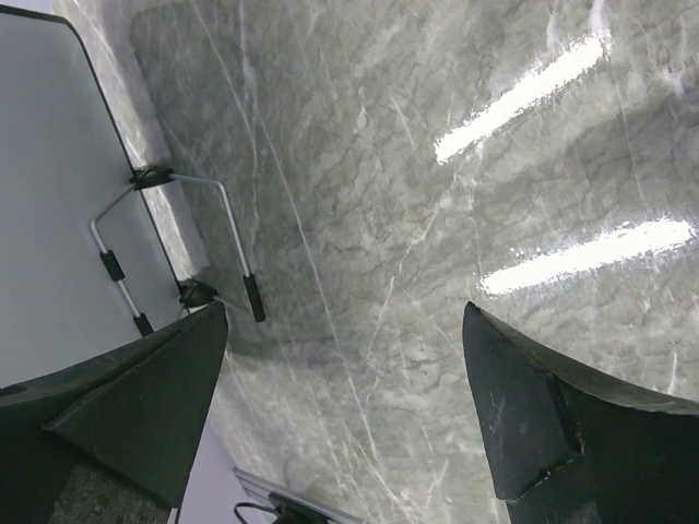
**which one closer to camera, the surface at (170, 111) or the surface at (34, 444)?
A. the surface at (34, 444)
B. the surface at (170, 111)**
A

**what is distance of the surface at (92, 390) to the camera
A. 1.6 inches
B. 3.0 inches**
B

**Give me the range from the camera to the surface at (508, 497).
A. 4.0 inches
B. 1.9 inches**
A

**Taking the surface at (541, 439) as the closer one, how much farther is the surface at (232, 418)?
A. 25.8 inches
B. 36.9 inches**
A

**How far off is the surface at (155, 126) from whoever took this picture?
A. 5.7 inches
B. 16.9 inches
C. 9.8 inches**
B

**distance the surface at (155, 126) and the surface at (34, 444)
A. 26.9 inches
B. 17.0 inches**
B

